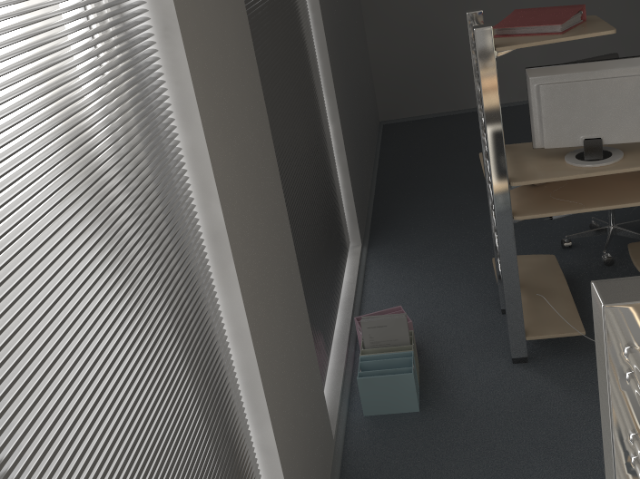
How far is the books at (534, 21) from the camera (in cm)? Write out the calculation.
Edge pixels: (495, 25), (586, 18)
Real span ~ 39.0 cm
Apparent span = sqrt((586 - 495)**2 + (25 - 18)**2) = 91 px
Focal length ~ 810 px
Distance = focal length * real span / apparent span = 810 * 39.0 / 91 = 347.1 cm
